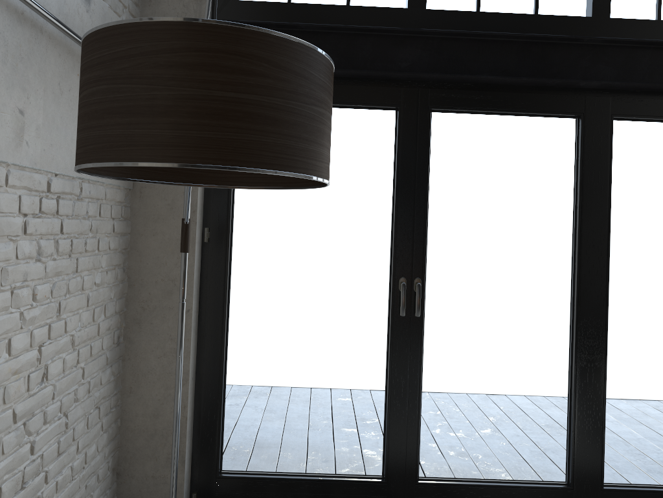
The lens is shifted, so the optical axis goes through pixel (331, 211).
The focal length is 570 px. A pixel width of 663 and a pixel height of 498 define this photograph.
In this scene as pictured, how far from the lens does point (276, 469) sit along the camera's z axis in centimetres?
369

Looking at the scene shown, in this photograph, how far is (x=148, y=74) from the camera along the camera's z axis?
1.04 meters

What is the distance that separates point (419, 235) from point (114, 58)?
2265 mm

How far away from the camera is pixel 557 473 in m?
3.81

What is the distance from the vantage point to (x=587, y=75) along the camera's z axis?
3.11 m

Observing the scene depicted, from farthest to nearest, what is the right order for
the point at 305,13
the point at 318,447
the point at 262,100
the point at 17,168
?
the point at 318,447 → the point at 305,13 → the point at 17,168 → the point at 262,100

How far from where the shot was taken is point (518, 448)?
4234mm

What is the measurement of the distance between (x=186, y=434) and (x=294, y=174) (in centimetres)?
228

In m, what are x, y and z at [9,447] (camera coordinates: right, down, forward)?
(-1.05, 0.77, 1.86)

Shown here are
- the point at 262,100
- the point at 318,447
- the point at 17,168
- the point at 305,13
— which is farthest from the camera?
the point at 318,447

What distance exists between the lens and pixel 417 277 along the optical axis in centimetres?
311

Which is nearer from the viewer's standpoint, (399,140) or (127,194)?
(127,194)

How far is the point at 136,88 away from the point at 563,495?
3135mm

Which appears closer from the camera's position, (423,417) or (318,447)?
(318,447)

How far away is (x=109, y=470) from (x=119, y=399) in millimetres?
328

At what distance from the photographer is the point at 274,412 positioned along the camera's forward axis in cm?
484

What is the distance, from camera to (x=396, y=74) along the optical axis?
3.05 meters

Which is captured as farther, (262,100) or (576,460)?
(576,460)

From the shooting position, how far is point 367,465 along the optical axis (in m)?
3.82

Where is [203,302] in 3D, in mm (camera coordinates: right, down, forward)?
(-690, 489, 3093)

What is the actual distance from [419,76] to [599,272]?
1.45m

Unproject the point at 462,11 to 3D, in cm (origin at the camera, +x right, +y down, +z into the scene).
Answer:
(72, -110, 314)

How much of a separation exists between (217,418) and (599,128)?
2602 mm
